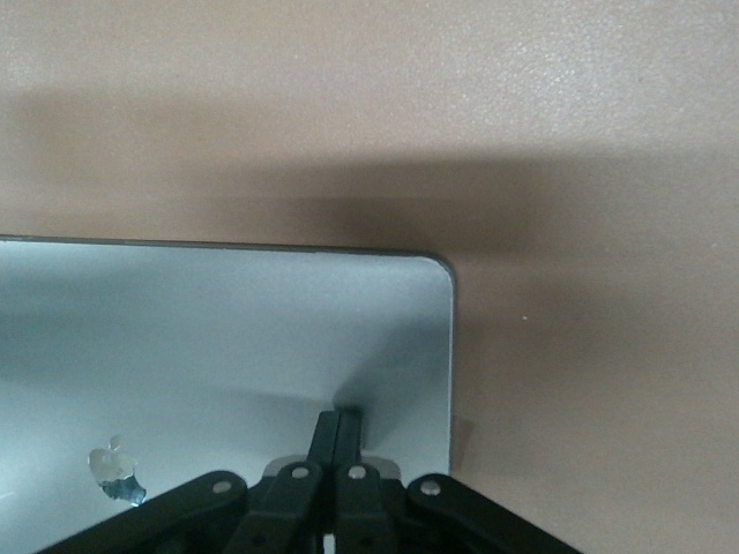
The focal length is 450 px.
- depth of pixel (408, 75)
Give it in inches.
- Around 5.0 inches.
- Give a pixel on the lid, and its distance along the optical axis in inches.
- (232, 335), 6.5 inches
